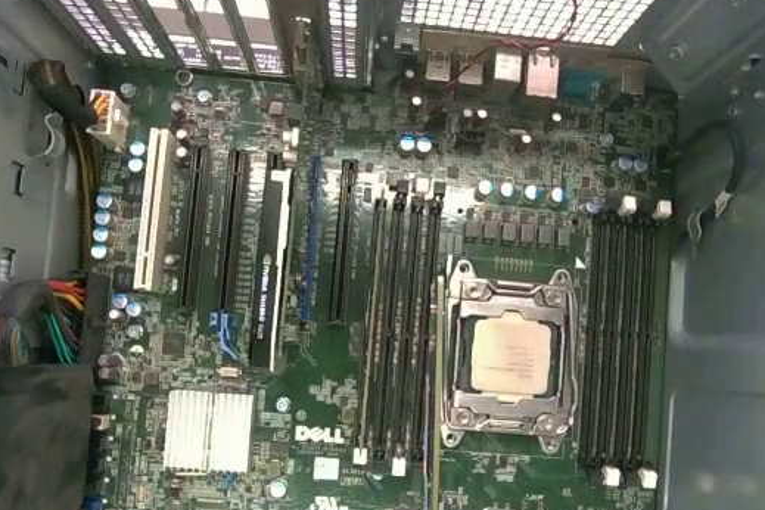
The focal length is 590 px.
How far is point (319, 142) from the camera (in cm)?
32.8
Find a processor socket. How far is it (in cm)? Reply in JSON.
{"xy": [510, 378], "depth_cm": 31.9}
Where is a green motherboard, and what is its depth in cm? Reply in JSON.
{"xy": [521, 179], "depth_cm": 33.3}
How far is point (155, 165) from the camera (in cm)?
30.7
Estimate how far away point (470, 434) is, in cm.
32.4
